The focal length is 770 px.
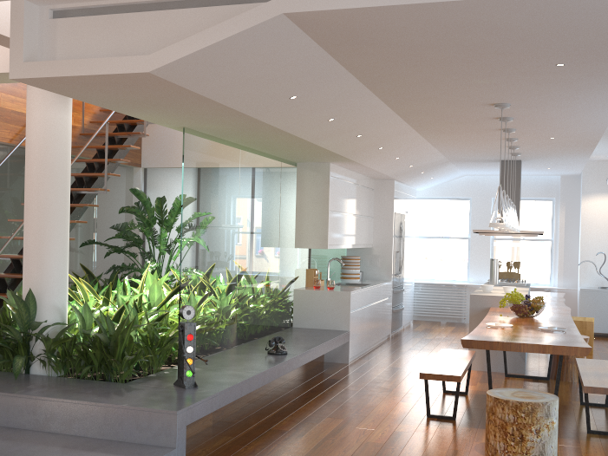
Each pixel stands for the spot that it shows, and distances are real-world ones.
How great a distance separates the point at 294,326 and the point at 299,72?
4532 millimetres

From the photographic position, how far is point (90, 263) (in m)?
9.18

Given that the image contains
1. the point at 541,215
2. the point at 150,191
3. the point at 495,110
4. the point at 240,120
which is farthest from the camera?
the point at 541,215

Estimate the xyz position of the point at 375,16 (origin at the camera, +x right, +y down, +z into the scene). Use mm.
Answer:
(351, -1048, 3842)

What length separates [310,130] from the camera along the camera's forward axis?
6460 millimetres

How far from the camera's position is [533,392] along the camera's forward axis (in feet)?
17.3

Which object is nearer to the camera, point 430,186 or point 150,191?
point 150,191

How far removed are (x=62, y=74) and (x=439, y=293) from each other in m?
10.1

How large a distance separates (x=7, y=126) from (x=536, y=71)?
5.08 metres

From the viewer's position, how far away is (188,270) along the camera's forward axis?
244 inches

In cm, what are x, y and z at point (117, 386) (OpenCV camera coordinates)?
(-127, 108, 518)

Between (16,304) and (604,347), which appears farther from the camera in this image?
(604,347)

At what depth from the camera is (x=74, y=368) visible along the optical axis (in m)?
5.99

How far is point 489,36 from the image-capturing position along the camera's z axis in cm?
420

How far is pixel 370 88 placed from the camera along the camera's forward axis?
5.72m

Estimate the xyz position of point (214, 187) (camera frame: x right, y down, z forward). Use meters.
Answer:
(-0.78, -0.35, 6.66)

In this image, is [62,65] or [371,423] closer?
[62,65]

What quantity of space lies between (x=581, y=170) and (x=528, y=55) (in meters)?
7.77

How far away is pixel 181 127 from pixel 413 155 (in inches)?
157

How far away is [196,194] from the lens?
630cm

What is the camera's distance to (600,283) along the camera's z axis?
479 inches

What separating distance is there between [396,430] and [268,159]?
3.33 m

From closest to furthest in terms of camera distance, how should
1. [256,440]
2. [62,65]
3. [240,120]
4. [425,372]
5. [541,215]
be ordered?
[62,65] → [256,440] → [240,120] → [425,372] → [541,215]
